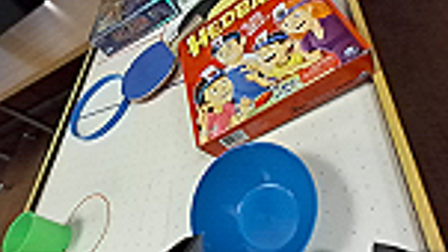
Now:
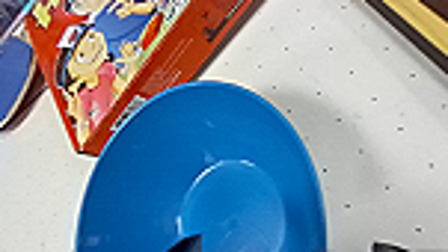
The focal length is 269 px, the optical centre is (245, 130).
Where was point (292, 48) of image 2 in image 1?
[337, 137]
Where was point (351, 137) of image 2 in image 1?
[347, 201]
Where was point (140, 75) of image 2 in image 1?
[248, 120]
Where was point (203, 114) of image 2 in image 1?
[276, 158]
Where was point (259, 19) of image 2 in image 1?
[325, 109]
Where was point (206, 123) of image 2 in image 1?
[275, 162]
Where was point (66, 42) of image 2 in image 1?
[206, 75]
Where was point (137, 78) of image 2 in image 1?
[246, 121]
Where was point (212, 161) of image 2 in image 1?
[268, 180]
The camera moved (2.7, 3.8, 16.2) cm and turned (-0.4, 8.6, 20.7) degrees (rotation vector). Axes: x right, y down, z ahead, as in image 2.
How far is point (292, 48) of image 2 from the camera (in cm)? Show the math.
In image 1: (337, 137)
Lens distortion: small
With the camera's turn undone = (337, 137) rotated by (0.4, -8.6, -20.7) degrees = (291, 110)
Disparity in y = 110 - 48 = 62 px
Pixels from centre = 110 - 130 = -20 px
Depth = (focal length * move down - pixels from centre * move ahead) / disparity = (269 * 3.8 - (-20) * 16.2) / 62 = (1022.2 - (-324)) / 62 = 1346.2 / 62 = 21.7 cm
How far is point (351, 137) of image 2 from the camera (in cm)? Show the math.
In image 1: (347, 201)
Lens distortion: small
With the camera's turn undone = (347, 201) rotated by (0.4, -8.6, -20.7) degrees = (321, 164)
Disparity in x = 321 - 351 = -30 px
Pixels from centre = 321 - 245 = 76 px
Depth = (focal length * move right - pixels from centre * move ahead) / disparity = (269 * 2.7 - 76 * 16.2) / (-30) = (726.3 - 1231.2) / (-30) = -504.9 / (-30) = 16.8 cm
